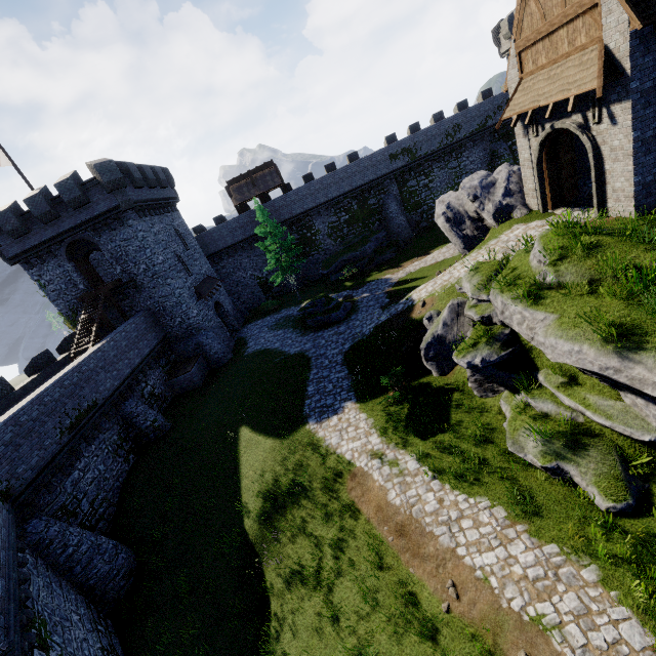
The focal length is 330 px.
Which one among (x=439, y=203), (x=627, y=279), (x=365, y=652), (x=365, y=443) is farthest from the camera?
(x=439, y=203)

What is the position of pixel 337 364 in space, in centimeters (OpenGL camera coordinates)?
(59, -222, -2002)

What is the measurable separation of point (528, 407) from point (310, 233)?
33.0 metres

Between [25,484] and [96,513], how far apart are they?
421 centimetres

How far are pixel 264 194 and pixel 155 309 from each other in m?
21.3

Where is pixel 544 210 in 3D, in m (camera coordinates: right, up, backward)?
(10.96, 5.93, -16.58)

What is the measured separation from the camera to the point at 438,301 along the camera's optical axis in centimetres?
1695

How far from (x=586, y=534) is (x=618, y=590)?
1.18m

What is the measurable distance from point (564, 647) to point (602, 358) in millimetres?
6091

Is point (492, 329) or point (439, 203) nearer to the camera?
point (492, 329)

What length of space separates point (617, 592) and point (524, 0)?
19.7 meters

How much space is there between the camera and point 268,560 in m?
12.8

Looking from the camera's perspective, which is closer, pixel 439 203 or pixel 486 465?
pixel 486 465

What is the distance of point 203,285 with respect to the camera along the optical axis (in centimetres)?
3105

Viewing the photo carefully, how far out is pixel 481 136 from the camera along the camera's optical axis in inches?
1441

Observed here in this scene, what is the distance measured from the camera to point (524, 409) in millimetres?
11000

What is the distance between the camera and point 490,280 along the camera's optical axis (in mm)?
12797

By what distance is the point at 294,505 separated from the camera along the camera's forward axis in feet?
44.5

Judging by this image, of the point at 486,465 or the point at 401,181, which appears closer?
the point at 486,465

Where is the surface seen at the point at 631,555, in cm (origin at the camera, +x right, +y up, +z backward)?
(677, -506, -731)

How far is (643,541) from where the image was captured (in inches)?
296

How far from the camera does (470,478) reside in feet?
34.3

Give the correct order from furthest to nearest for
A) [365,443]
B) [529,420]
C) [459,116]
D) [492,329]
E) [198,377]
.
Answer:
[459,116] > [198,377] > [365,443] > [492,329] > [529,420]
